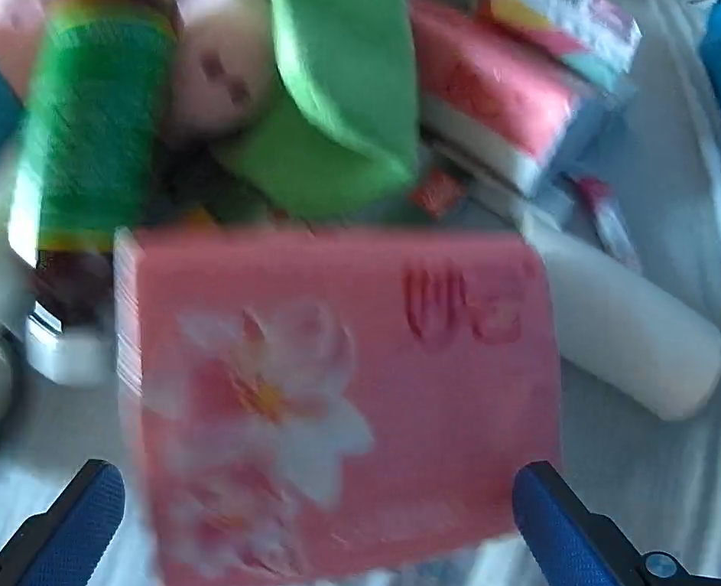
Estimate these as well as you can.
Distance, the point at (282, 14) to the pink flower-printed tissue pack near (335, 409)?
4.9 inches
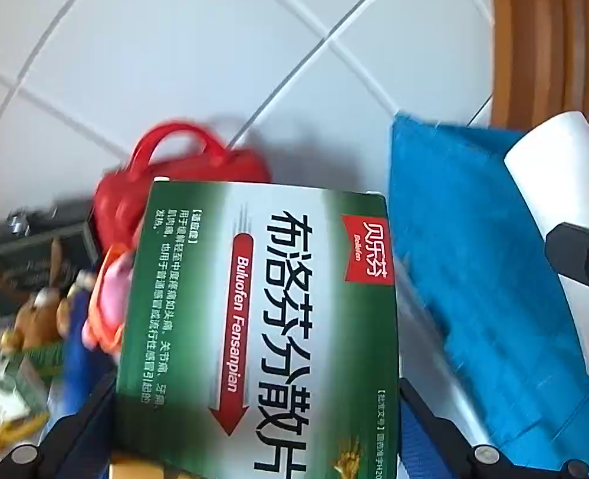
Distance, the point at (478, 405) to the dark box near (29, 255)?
27.9 inches
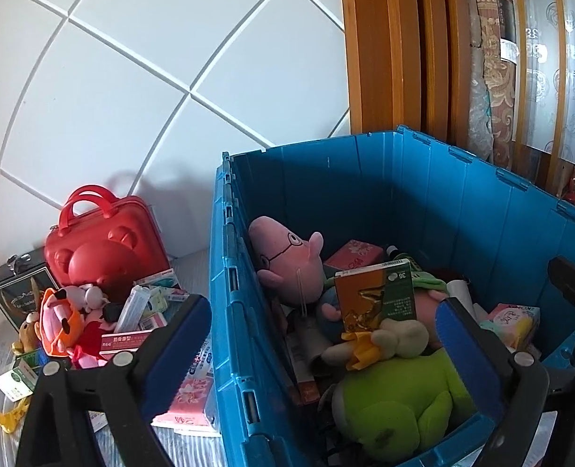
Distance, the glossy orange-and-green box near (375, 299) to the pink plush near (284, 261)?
4.6 inches
